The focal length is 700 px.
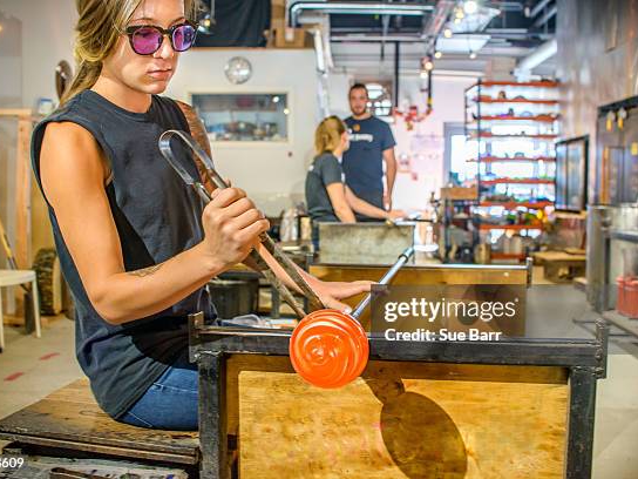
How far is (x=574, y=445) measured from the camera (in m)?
1.06

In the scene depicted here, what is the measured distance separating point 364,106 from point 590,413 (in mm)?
5058

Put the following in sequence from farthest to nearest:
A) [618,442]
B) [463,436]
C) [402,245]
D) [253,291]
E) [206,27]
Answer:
[206,27]
[253,291]
[402,245]
[618,442]
[463,436]

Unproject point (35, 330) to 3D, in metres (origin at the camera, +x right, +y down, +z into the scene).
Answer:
(-2.10, 0.68, 5.13)

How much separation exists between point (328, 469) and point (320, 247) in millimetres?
2966

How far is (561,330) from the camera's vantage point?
5328 millimetres

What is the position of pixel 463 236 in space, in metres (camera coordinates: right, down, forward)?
(1.98, -0.04, 9.56)

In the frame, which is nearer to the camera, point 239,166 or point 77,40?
point 77,40

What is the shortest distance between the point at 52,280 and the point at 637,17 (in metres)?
6.30

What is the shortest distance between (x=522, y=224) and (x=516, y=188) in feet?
8.54

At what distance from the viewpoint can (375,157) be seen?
19.1ft

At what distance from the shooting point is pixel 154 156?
1353 mm

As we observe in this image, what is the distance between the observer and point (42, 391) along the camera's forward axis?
3.70 metres

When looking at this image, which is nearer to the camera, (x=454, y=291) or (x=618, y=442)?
(x=454, y=291)

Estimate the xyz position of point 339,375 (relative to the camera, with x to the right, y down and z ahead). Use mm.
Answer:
(27, 180, 927)

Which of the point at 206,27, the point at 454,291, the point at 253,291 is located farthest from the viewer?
the point at 206,27

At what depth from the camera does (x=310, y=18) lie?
30.3 feet

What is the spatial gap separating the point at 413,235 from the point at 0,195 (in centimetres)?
346

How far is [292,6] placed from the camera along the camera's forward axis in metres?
9.01

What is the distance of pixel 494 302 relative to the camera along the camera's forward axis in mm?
2088

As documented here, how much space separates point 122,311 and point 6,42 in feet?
15.9

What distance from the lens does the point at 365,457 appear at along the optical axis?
3.73 feet
